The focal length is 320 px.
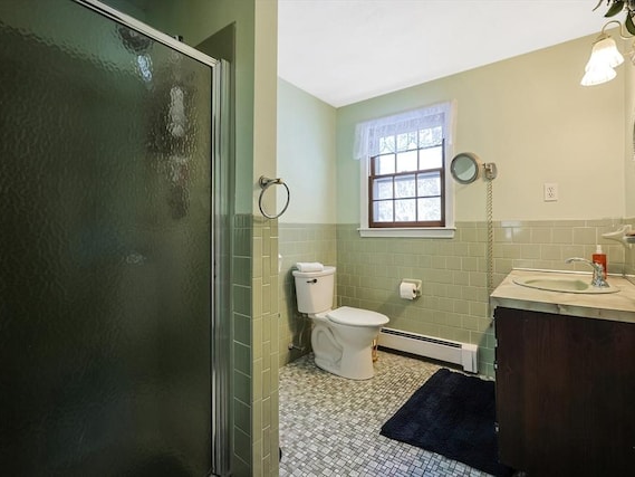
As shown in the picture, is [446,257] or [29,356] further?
[446,257]

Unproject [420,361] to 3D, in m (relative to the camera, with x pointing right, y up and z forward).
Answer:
(0.84, -1.00, 2.63)

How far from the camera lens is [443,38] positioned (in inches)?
81.1

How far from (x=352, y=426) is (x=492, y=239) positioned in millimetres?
1611

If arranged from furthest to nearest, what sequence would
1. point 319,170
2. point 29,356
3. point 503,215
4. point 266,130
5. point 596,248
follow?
1. point 319,170
2. point 503,215
3. point 596,248
4. point 266,130
5. point 29,356

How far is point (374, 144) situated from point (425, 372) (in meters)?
1.93

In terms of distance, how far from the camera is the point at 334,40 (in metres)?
2.08

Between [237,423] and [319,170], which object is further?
[319,170]

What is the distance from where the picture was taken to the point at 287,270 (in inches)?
102

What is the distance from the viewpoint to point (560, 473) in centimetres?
125

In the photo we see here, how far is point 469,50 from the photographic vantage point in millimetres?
2194

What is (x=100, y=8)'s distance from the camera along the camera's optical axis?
3.13 feet

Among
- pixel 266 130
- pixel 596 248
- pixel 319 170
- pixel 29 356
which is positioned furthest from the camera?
pixel 319 170

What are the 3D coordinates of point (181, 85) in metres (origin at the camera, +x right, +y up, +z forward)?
(-0.50, 0.56, 1.17)

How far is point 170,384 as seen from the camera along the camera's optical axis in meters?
1.17

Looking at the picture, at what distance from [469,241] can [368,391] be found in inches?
52.2

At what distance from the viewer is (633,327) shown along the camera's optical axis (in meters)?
1.12

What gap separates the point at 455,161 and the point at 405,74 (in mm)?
785

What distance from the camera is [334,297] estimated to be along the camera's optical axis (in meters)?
3.08

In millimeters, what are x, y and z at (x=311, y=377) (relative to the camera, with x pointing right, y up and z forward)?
(-40, -1026, 2377)

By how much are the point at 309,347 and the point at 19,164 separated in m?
2.41

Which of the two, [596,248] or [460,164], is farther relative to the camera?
[460,164]

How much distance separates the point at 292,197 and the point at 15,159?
1.92m
